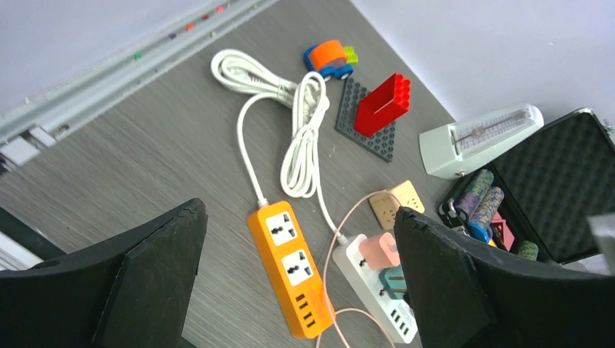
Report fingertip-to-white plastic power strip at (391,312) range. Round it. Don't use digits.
thirty-five centimetres

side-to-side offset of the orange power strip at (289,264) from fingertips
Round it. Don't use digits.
two centimetres left

